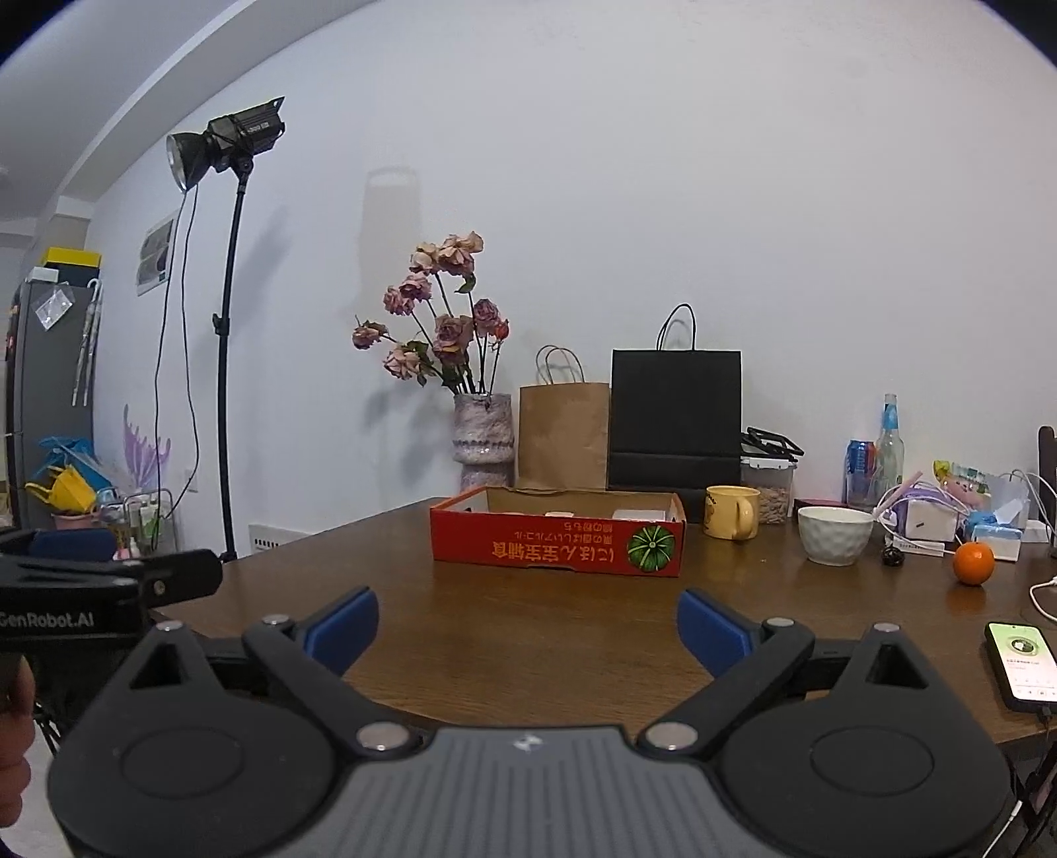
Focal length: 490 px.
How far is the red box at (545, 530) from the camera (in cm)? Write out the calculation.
Physical size ≈ 32.3 cm
Edges: (431, 527), (683, 535)
Apparent size = √((683 - 431)² + (535 - 527)²) = 252 px
Distance from the camera = focal length · physical size / apparent size = 490 · 32.3 / 252 = 62.8 cm
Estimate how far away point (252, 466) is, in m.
1.439
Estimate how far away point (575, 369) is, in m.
1.058
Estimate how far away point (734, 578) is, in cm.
56.8
